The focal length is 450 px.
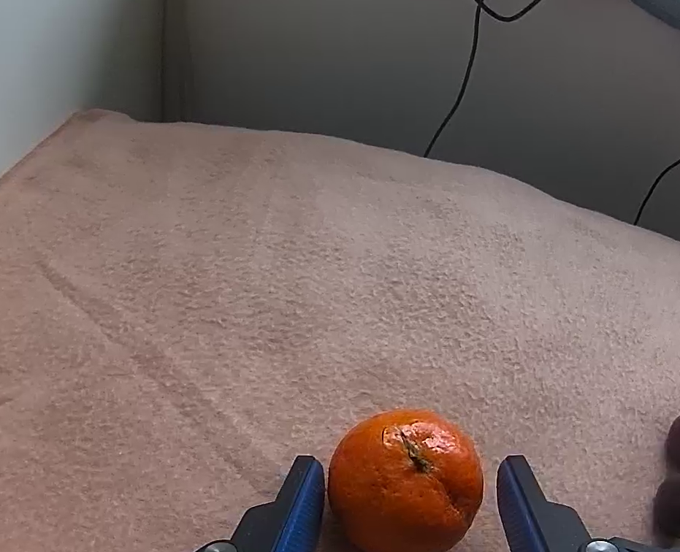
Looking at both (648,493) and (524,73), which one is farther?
(524,73)

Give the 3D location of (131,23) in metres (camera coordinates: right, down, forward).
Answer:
(-0.174, -0.209, 0.295)

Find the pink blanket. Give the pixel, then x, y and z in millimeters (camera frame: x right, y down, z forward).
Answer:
[273,303], at (-25, 10, 165)

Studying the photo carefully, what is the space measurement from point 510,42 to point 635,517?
0.357m

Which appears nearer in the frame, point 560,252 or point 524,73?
point 560,252

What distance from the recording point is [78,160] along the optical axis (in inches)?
8.69

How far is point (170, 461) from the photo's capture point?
116 mm

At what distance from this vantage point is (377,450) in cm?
10.0

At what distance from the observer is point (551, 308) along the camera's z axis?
187mm

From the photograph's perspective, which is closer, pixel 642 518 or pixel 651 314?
pixel 642 518

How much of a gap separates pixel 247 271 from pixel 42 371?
0.288 ft

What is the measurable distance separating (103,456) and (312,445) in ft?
0.213

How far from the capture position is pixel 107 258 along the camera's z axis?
17.1 centimetres

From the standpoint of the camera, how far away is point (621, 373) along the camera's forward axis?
164 mm

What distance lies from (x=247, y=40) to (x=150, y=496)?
14.47 inches

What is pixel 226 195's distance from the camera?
0.210m

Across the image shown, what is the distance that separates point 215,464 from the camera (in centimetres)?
11.8

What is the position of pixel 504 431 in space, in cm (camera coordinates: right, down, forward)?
(5.5, 5.2, 13.8)
